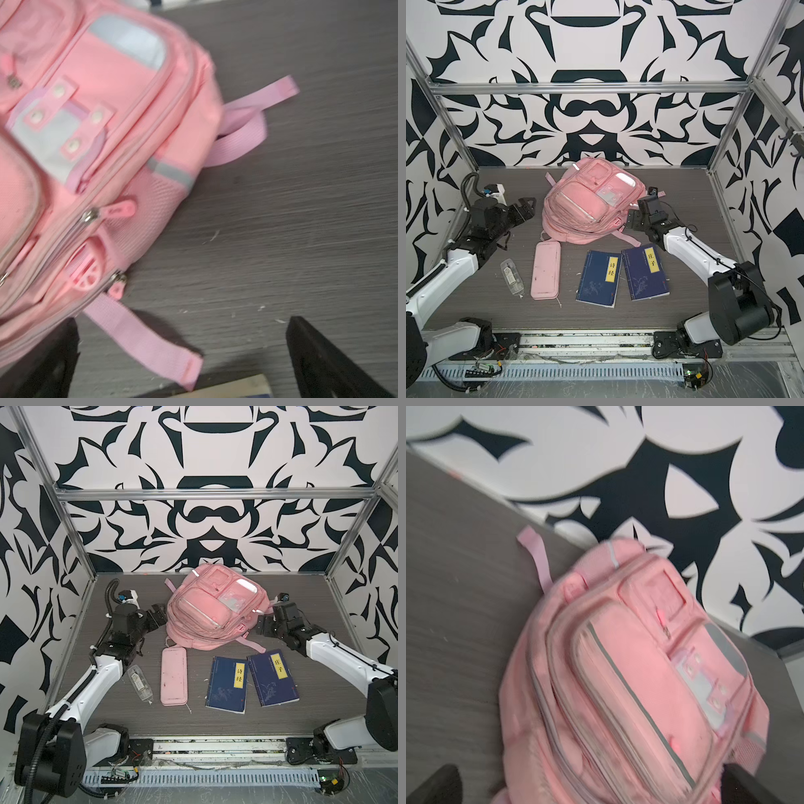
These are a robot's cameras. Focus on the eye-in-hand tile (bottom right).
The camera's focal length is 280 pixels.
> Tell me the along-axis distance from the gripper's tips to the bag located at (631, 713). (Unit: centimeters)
16.9 cm
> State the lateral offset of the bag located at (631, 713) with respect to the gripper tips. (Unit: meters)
0.053 m right
